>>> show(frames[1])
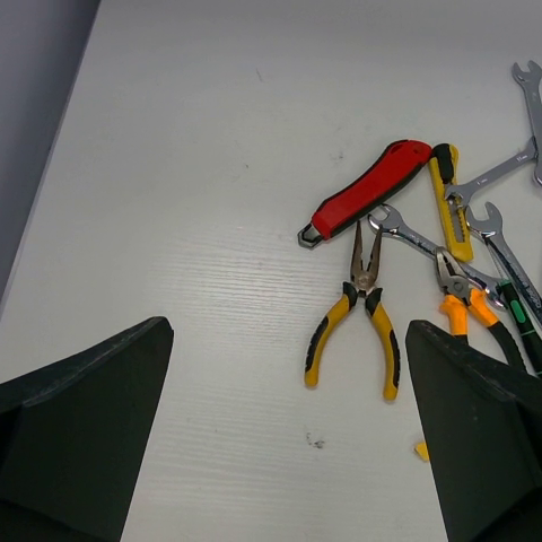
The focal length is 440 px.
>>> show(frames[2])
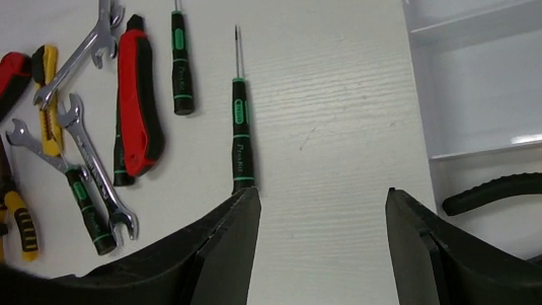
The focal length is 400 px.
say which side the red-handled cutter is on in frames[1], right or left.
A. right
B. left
A. right

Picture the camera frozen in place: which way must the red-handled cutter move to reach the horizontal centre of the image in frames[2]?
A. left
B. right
B. right

